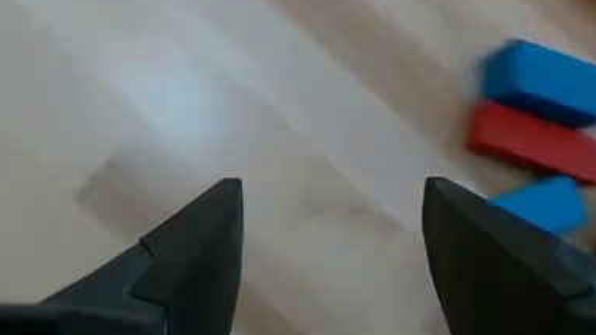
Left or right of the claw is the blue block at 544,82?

right

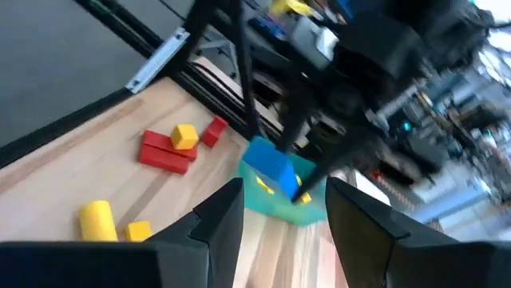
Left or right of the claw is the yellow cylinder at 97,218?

left

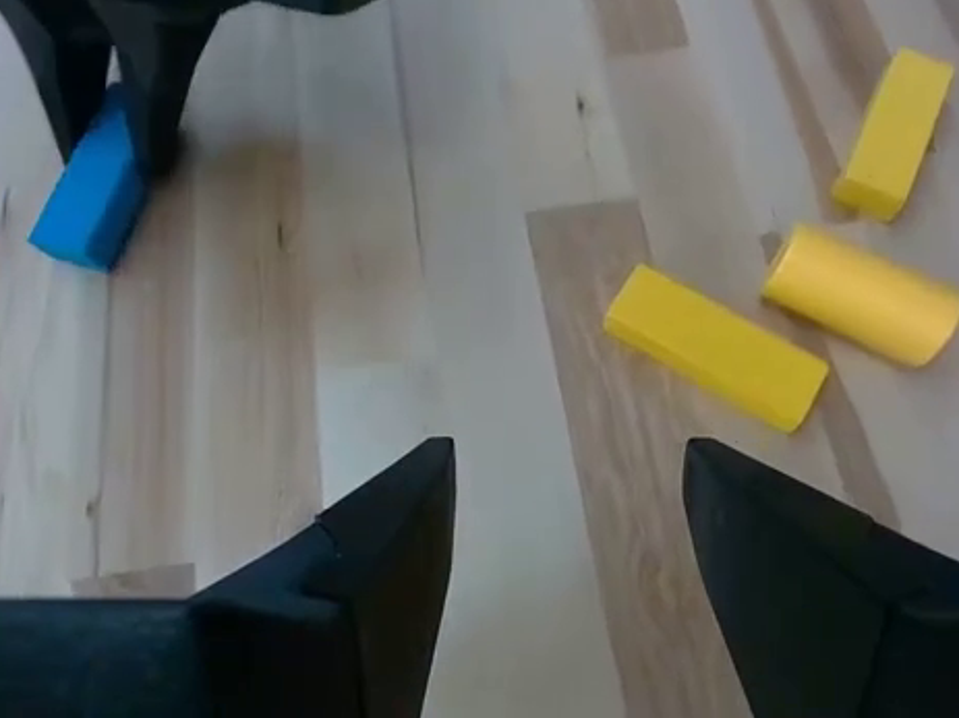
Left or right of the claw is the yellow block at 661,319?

right

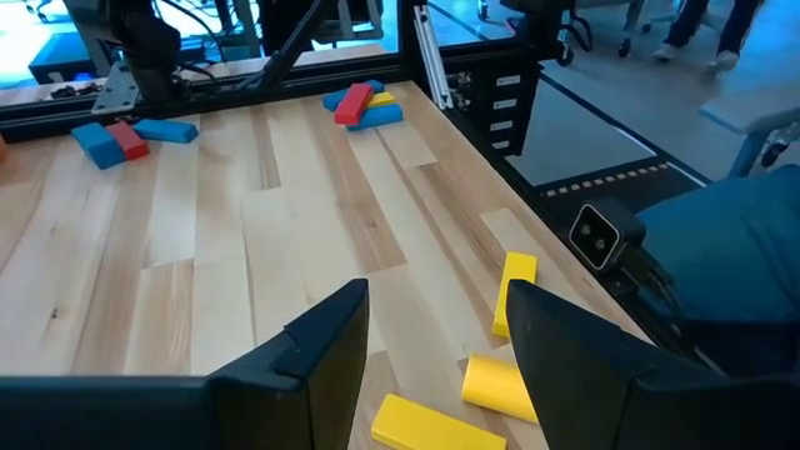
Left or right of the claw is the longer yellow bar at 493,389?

right

